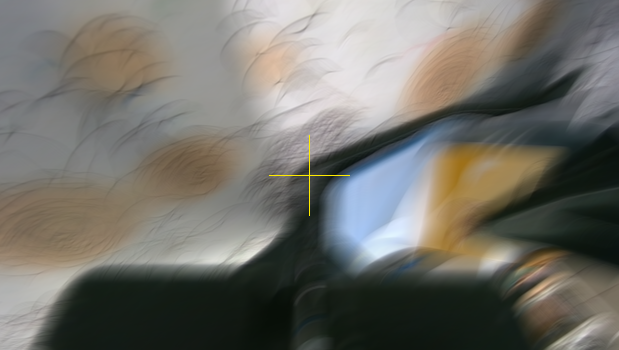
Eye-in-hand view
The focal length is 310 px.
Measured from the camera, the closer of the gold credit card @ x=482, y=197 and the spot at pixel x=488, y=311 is the spot at pixel x=488, y=311.
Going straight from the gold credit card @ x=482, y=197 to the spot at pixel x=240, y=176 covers 12.2 cm.
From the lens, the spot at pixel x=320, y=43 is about 9.0 cm away.
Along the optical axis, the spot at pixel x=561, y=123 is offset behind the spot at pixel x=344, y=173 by 2.7 cm.
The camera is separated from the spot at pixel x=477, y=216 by 16.5 cm.
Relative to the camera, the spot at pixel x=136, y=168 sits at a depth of 9.0 cm.
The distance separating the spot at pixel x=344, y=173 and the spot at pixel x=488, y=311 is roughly 10.1 cm.
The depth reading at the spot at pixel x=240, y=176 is 11.3 cm.
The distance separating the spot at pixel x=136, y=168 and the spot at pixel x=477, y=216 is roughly 15.9 cm.
